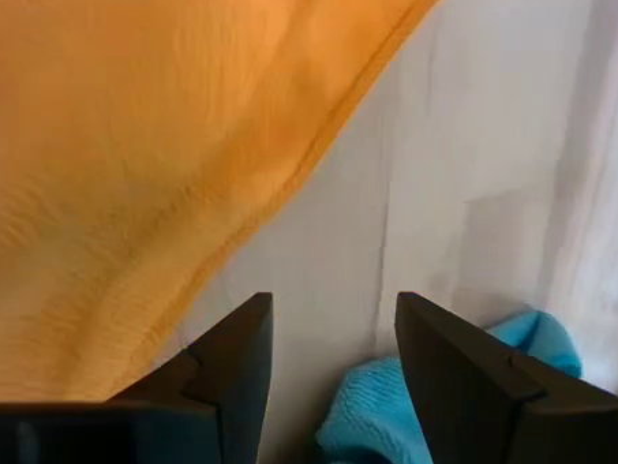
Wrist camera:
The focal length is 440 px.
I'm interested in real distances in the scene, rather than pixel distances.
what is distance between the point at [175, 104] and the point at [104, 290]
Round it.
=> 2 inches.
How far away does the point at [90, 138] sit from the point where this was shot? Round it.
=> 4 inches.
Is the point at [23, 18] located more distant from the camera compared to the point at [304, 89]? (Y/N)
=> N.
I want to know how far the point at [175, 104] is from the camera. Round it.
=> 4 inches.
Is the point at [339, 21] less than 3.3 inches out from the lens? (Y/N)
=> N.
